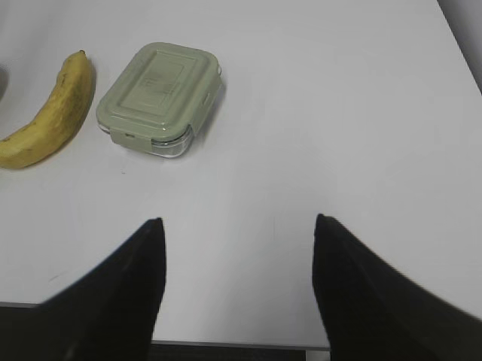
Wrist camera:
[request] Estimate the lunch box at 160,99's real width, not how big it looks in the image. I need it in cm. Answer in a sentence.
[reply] The true width of the lunch box at 160,99 is 11.1 cm.
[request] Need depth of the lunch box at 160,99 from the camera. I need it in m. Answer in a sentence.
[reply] The lunch box at 160,99 is at a depth of 0.392 m.
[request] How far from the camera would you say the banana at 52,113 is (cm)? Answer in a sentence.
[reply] The z-distance from the camera to the banana at 52,113 is 41.0 cm.
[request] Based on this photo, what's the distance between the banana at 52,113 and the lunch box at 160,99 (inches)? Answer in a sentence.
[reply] distance from the banana at 52,113 to the lunch box at 160,99 is roughly 4.9 in
